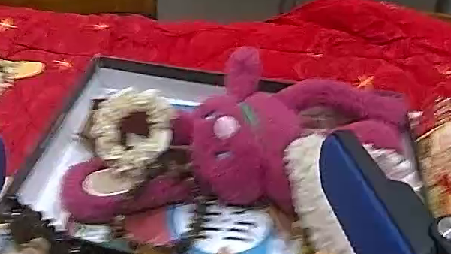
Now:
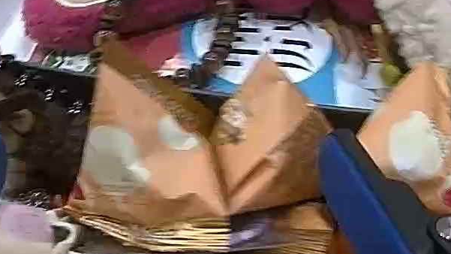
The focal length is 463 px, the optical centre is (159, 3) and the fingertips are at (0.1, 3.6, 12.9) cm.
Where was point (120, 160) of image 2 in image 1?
out of view
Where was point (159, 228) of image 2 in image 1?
out of view
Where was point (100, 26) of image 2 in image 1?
[118, 211]
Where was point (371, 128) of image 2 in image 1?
out of view
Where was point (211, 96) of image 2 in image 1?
out of view
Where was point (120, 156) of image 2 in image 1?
out of view
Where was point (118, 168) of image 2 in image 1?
out of view
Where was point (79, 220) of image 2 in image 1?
out of view
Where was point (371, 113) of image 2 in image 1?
out of view
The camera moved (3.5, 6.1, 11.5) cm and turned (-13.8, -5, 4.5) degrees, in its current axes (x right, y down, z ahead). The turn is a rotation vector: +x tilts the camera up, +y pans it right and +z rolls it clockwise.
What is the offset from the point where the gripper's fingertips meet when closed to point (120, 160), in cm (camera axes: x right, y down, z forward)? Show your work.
Match in image 1: out of view, so can't triangulate
Depth by eye ≈ 12.3 cm
Right of the camera ≈ -1.1 cm
Down from the camera ≈ 4.4 cm
From the fingertips = (right, down, depth) − fingertips = (-1.1, 4.4, 12.3) − (0.1, 3.6, 12.9) = (-1.2, 0.8, -0.6) cm
If I closed now, would that point be between the fingertips? yes
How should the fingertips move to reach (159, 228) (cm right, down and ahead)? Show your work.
Match in image 1: out of view, so can't triangulate
Depth by eye ≈ 11.8 cm
Right of the camera ≈ 0.0 cm
Down from the camera ≈ 6.3 cm
From the fingertips = (right, down, depth) − fingertips = (0.0, 6.3, 11.8) − (0.1, 3.6, 12.9) = (-0.1, 2.7, -1.1) cm
If I closed now, would that point be between the fingertips? no
